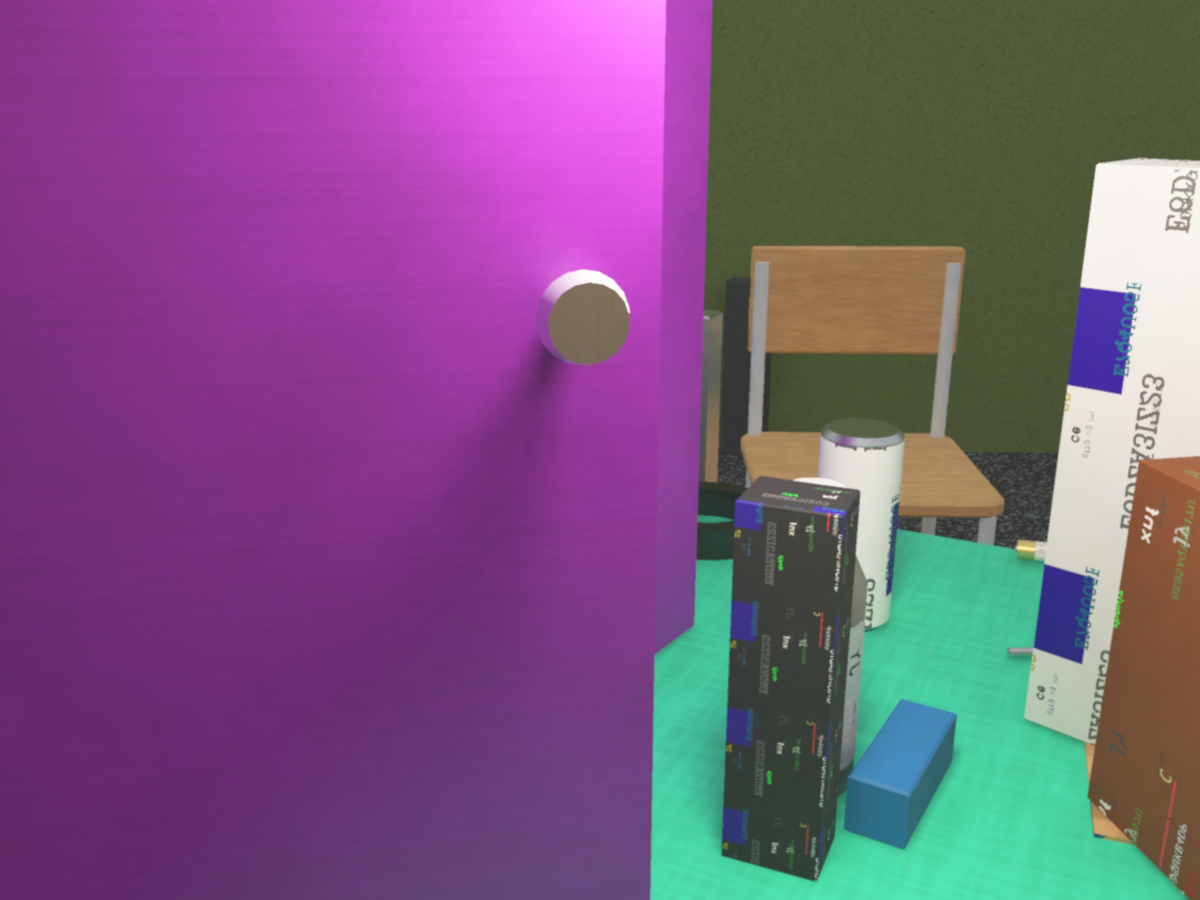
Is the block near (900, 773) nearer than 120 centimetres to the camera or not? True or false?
true

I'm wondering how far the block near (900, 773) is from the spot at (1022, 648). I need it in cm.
21.0 centimetres

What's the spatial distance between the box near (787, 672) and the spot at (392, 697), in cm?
19.0 centimetres

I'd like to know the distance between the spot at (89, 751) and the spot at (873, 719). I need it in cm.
43.4 centimetres

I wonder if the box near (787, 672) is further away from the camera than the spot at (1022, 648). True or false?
false

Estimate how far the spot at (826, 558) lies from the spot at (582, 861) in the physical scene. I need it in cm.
15.5 centimetres

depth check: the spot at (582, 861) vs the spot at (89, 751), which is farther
the spot at (582, 861)

